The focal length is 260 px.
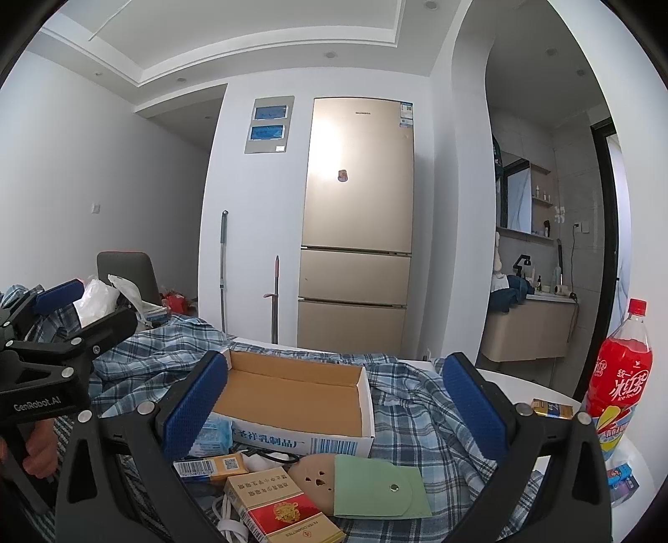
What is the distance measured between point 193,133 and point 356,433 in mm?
3714

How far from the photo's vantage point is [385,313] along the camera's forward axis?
119.6 cm

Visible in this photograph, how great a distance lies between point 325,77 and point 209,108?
1.39 meters

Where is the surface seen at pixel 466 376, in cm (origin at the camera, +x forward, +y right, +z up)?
(8.3, 5.1, -3.7)

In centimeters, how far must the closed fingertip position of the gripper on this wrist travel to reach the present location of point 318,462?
17.0

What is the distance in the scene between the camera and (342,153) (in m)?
1.14

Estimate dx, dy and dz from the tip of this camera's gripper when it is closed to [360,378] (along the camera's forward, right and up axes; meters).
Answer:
(0.271, 0.044, -0.127)

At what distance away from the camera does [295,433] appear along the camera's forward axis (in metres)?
0.23

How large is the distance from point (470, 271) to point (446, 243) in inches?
9.20

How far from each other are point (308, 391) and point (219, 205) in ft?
5.71

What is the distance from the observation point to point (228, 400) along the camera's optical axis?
32.0cm

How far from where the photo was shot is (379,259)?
117.6cm

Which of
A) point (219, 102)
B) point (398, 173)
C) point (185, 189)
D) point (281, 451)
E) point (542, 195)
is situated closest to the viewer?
point (281, 451)

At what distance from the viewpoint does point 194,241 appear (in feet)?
11.26

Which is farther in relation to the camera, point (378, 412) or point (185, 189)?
point (185, 189)

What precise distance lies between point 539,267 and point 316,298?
5.719 feet

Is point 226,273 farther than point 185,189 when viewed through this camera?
No

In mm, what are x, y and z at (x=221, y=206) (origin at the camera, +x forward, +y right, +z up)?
(1736, -830, 540)

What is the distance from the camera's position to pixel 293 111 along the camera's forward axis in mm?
1615

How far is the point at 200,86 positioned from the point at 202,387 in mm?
2718

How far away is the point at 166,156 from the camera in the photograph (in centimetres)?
249.7

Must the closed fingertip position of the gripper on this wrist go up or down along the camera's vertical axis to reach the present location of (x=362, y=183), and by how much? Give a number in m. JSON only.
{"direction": "up", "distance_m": 0.484}

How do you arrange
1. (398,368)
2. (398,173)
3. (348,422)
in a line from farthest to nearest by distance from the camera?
(398,173)
(398,368)
(348,422)

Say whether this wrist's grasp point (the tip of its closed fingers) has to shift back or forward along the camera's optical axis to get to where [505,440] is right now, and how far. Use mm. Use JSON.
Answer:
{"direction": "back", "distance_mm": 77}

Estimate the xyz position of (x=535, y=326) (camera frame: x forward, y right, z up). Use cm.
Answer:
(116.4, 121.2, -28.6)

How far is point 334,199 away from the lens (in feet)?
3.82

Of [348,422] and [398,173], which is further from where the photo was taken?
[398,173]
